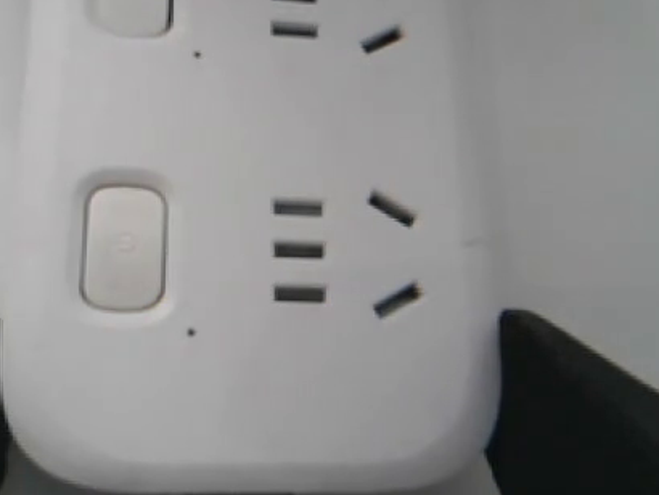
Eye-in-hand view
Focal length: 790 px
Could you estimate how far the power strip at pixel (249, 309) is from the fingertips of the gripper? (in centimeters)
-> 2.0 centimeters
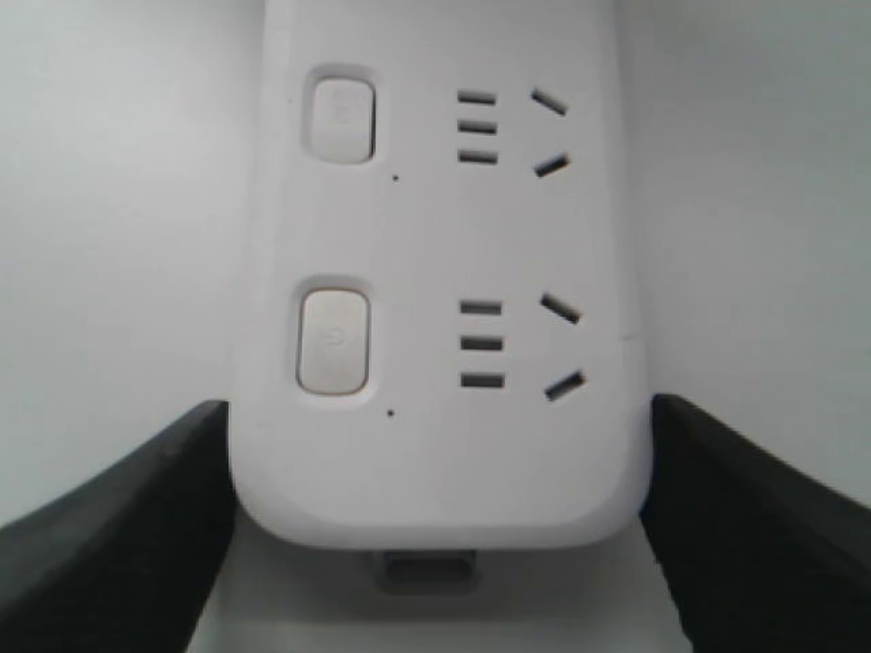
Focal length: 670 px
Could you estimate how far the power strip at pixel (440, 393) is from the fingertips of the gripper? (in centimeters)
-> 2.0 centimeters
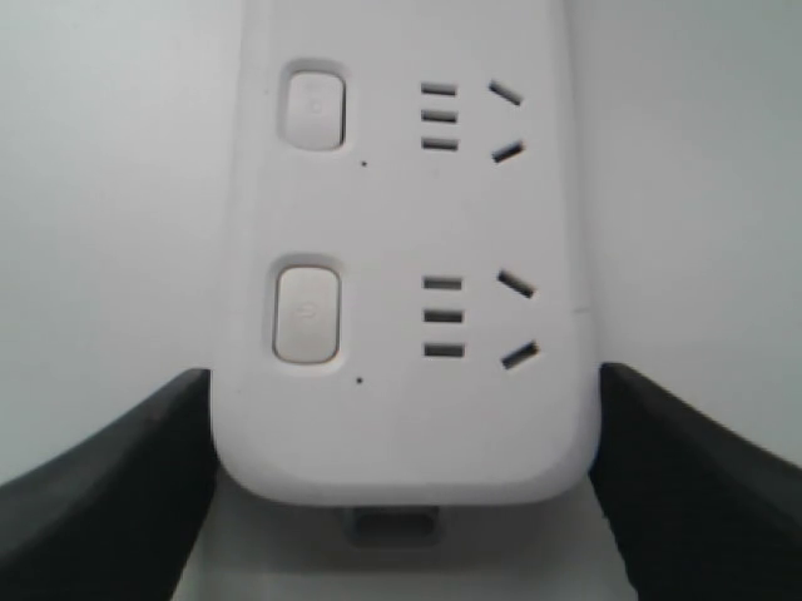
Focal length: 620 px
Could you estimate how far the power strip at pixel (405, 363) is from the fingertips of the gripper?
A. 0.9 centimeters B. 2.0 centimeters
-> B. 2.0 centimeters
